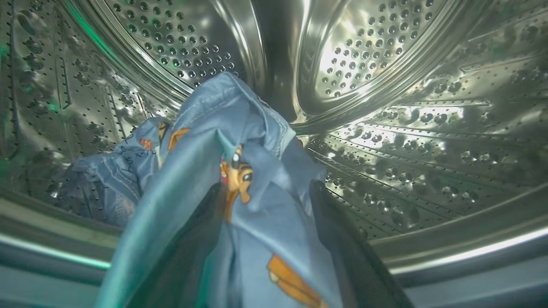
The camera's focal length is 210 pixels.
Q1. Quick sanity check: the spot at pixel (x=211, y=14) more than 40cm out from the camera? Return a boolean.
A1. False

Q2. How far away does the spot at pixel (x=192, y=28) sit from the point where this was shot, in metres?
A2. Around 0.262m.

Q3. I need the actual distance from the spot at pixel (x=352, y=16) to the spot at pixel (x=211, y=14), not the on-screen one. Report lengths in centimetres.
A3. About 17.0cm, straight-line.

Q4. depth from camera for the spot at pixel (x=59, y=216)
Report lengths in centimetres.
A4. Estimated at 9.8cm.

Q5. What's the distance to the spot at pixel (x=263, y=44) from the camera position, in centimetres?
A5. It's 26.2cm away.

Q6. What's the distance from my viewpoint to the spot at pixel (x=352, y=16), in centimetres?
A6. Estimated at 24.2cm.

